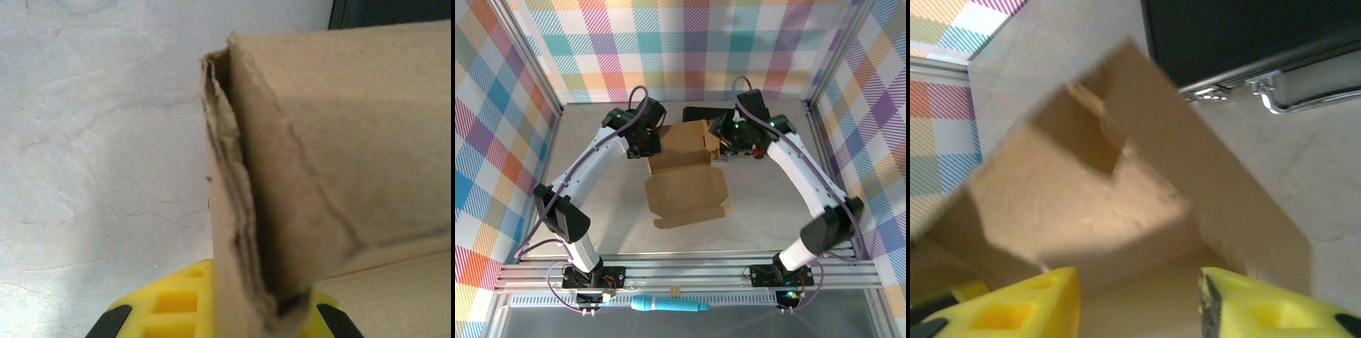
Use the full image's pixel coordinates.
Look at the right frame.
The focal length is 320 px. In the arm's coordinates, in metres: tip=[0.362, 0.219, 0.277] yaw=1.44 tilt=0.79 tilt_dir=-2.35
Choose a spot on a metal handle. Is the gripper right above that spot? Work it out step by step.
Metal handle: at (1331, 99)
Going straight down, the gripper lands at: (1226, 241)
Error right in the picture ~ 0.017 m
Error up in the picture ~ 0.090 m
Picture right, in the arm's axes = (cos(yaw), sin(yaw)) = (cos(1.44), sin(1.44)) = (0.130, 0.991)
Picture up, in the arm's axes = (-sin(yaw), cos(yaw)) = (-0.991, 0.130)
Move = error right * picture right + error up * picture up = 0.017 * (0.130, 0.991) + 0.090 * (-0.991, 0.130) = (-0.087, 0.029) m
Goal = tip + move = (0.362, 0.219) + (-0.087, 0.029) = (0.275, 0.248) m
Distance to move = sqrt((-0.087)**2 + 0.029**2) = 0.092 m
Lined up (within 0.02 m)? 0.092 >= 0.02, so no
